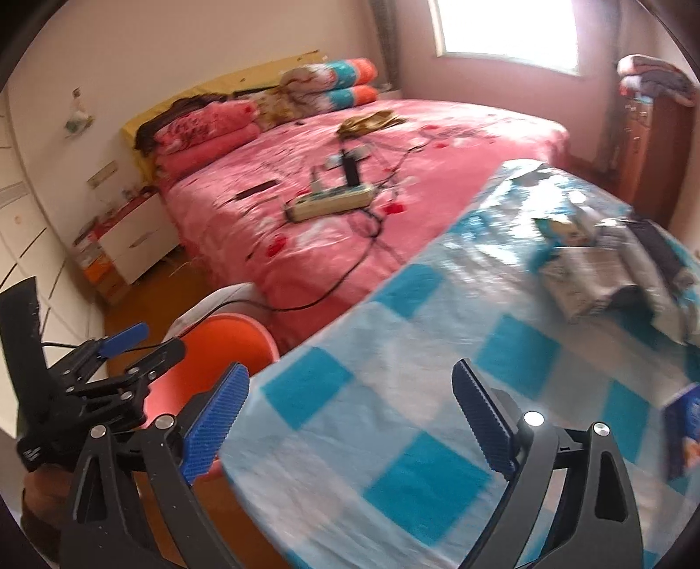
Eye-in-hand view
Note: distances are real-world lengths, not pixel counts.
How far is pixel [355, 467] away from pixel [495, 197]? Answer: Around 31.6 centimeters
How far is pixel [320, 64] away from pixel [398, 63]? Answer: Around 136.1 centimeters
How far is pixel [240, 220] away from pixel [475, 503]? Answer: Around 68.6 centimeters
